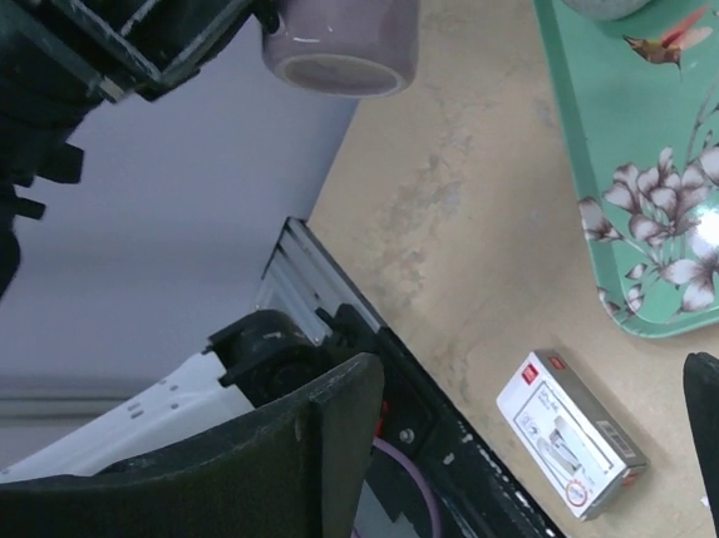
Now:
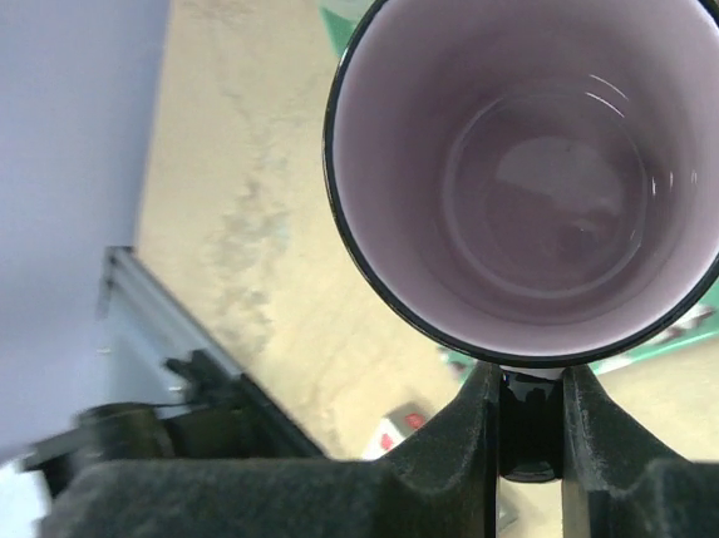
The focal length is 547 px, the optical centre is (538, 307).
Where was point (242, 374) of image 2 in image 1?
[384, 328]
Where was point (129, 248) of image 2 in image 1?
[304, 220]
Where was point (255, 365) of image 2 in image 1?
[398, 319]
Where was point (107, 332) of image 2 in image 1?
[264, 288]
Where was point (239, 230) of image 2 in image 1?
[411, 198]
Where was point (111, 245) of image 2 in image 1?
[288, 216]
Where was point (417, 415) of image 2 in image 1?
[558, 359]
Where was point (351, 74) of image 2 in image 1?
out of view
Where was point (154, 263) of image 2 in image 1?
[323, 231]
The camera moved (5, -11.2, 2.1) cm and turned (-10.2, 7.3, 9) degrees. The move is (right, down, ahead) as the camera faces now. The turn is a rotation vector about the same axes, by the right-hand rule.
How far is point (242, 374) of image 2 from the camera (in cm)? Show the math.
Match in image 1: (384, 328)
Lens distortion: small
Without the rotation = (384, 328) rotated by (10.2, -7.3, -9) degrees = (302, 260)
Shift in y = 260 - 374 = -114 px
Pixels from centre = 260 - 307 = -47 px
Depth = (focal length × move down - pixels from centre × move ahead) / shift = (547 × (-11.2) - (-47) × 2.1) / (-114) = (-6126.4 - (-98.7)) / (-114) = -6027.7 / (-114) = 52.9 cm
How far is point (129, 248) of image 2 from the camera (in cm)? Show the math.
Match in image 1: (304, 220)
Lens distortion: small
Without the rotation = (304, 220) rotated by (10.2, -7.3, -9) degrees = (184, 155)
Shift in y = 155 - 248 = -93 px
Pixels from centre = 155 - 307 = -152 px
Depth = (focal length × move down - pixels from centre × move ahead) / shift = (547 × (-11.2) - (-152) × 2.1) / (-93) = (-6126.4 - (-319.2)) / (-93) = -5807.2 / (-93) = 62.4 cm
